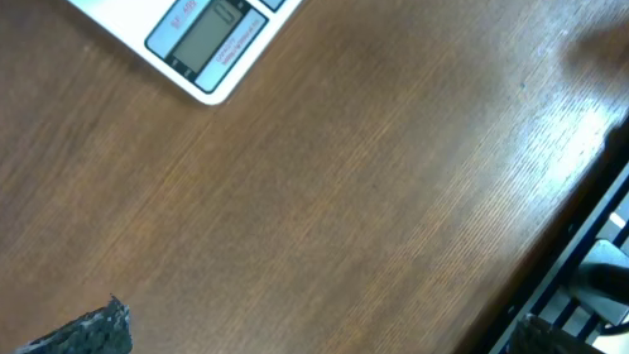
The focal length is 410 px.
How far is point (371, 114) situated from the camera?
0.30 metres

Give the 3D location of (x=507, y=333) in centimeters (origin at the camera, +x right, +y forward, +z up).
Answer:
(13.9, 28.6, -11.2)

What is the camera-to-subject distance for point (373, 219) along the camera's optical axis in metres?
0.30

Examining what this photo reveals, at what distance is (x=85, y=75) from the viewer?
0.982 ft

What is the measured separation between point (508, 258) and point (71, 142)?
33.3 cm

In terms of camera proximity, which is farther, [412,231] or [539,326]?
[412,231]

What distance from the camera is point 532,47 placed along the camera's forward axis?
12.21 inches

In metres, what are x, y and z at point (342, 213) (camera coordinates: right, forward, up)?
(0.021, 0.302, -0.027)

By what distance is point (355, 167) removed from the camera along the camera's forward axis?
0.30 meters

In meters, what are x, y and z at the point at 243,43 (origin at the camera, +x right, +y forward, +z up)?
(-0.049, 0.287, 0.092)

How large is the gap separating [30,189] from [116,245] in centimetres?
7.3

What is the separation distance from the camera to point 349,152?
30.3 centimetres

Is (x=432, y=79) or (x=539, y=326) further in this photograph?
(x=432, y=79)

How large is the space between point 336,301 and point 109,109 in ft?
0.71

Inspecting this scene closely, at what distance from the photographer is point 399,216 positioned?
0.995 feet

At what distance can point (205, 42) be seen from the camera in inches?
11.19

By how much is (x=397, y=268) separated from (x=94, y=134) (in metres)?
0.24

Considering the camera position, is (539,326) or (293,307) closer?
(539,326)

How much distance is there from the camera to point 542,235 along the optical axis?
30.7cm

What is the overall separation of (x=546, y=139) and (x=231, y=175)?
0.24 meters

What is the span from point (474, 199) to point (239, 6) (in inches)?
8.61
